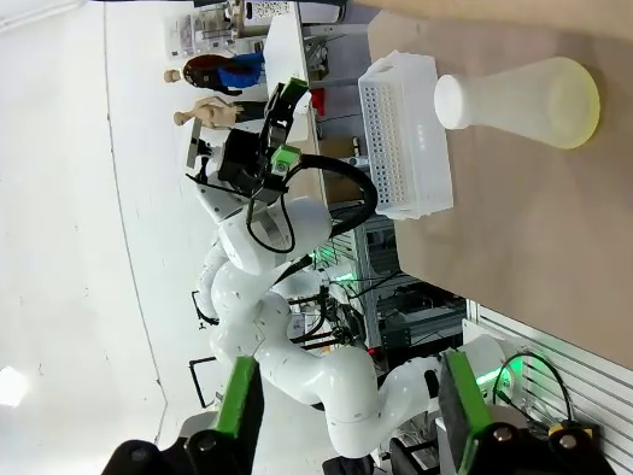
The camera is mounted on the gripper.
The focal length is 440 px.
| depth at the spot at pixel (77, 251) (metres) | 4.04 |
| depth at the spot at pixel (6, 349) (metres) | 3.85 |
| depth at the spot at pixel (28, 35) (metres) | 3.71 |
| depth at the spot at pixel (169, 156) (metres) | 4.25 |
| depth at the spot at pixel (156, 437) (metres) | 3.72 |
